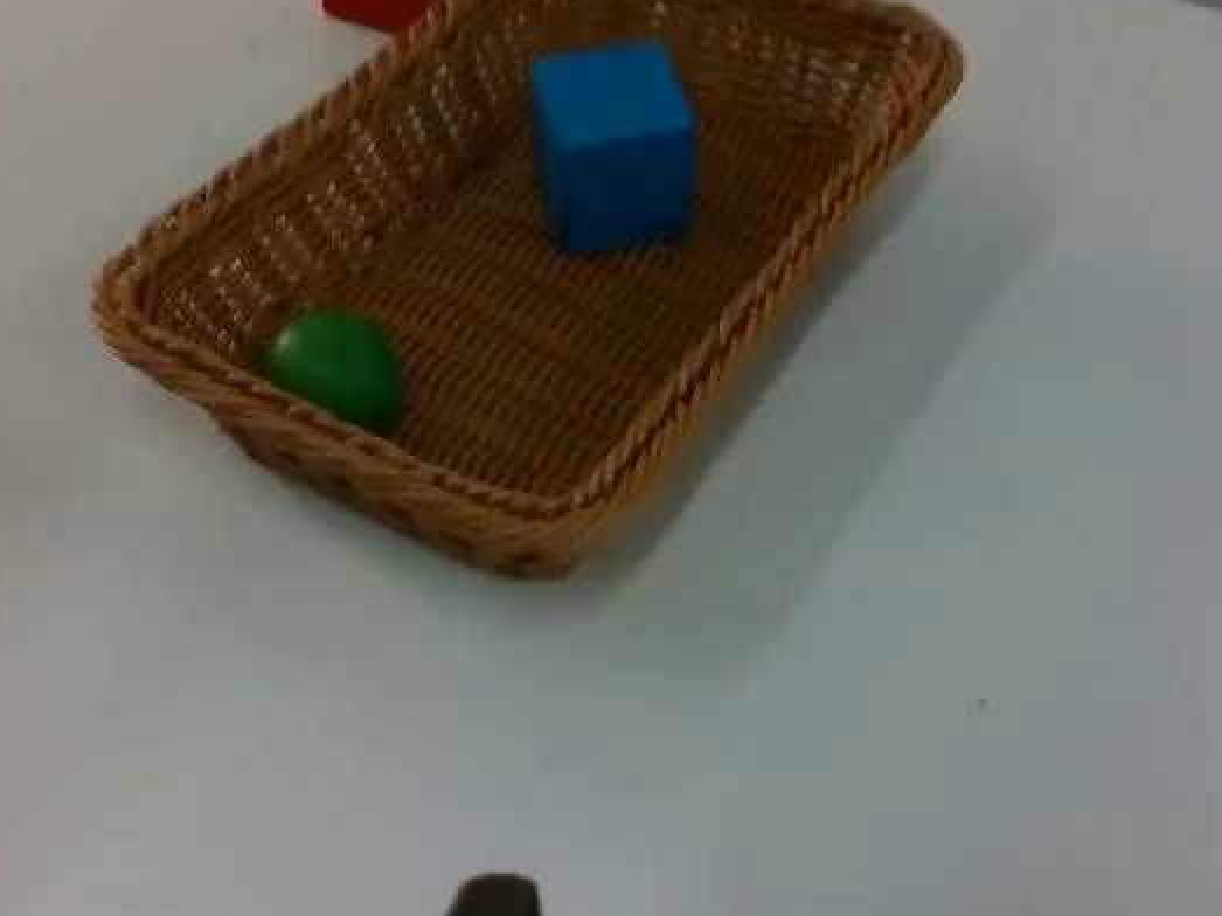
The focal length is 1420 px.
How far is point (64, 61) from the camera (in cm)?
60.9
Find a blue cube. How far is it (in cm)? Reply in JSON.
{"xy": [613, 146], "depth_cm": 49.6}
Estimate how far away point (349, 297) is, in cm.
51.8
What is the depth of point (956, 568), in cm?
47.5
